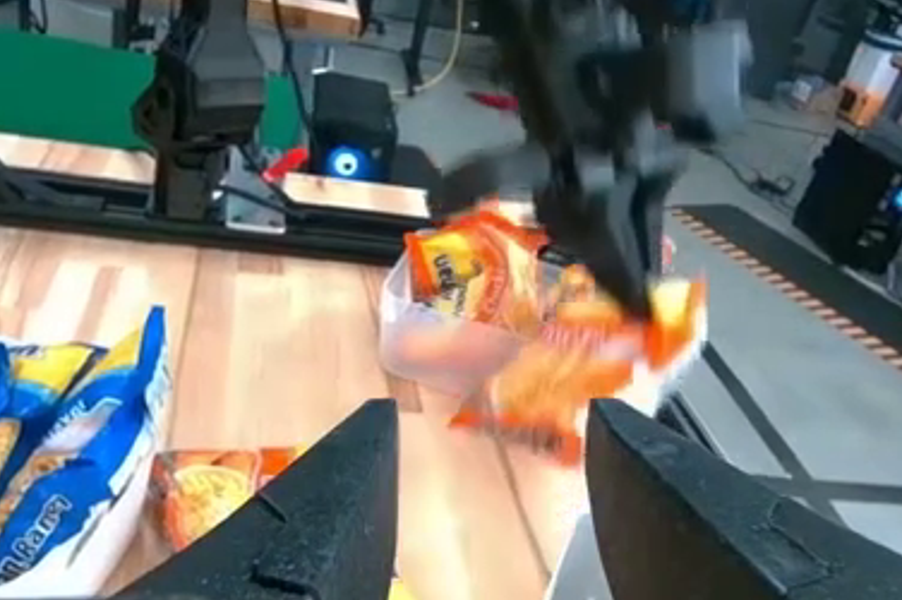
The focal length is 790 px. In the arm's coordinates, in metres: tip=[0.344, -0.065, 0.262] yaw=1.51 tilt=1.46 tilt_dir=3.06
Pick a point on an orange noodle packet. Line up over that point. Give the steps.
Orange noodle packet: at (209, 481)
Spot straight below the gripper: below the image
Gap right in the image ≈ -0.080 m
Gap up in the image ≈ 0.224 m
Image right, in the arm's axes = (cos(yaw), sin(yaw)) = (cos(1.51), sin(1.51)) = (0.061, 0.998)
Image up, in the arm's axes = (-sin(yaw), cos(yaw)) = (-0.998, 0.061)
Move = gap right × image right + gap up × image up = -0.080 × (0.061, 0.998) + 0.224 × (-0.998, 0.061) = (-0.228, -0.066) m
Goal = tip + move = (0.344, -0.065) + (-0.228, -0.066) = (0.116, -0.131) m
Length of the move = √((-0.228)² + (-0.066)²) = 0.237 m
Lined up to begin with (within 0.02 m)? 0.237 ≥ 0.02, so no
